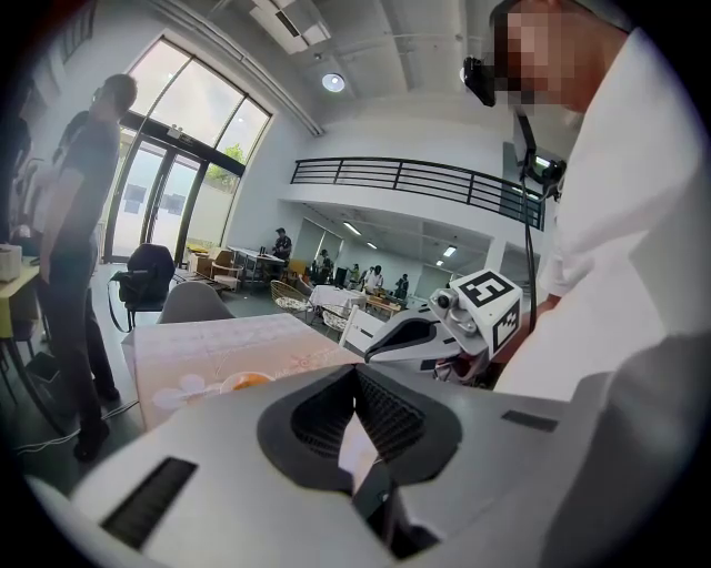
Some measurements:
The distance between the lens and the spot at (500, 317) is 0.14 m.
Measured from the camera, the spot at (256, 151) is 3.20 m away.
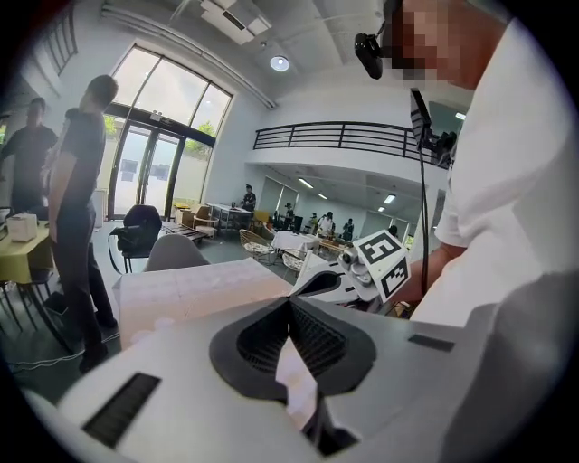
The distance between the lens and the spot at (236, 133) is 3.82 m.
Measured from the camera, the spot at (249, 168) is 4.67 m away.
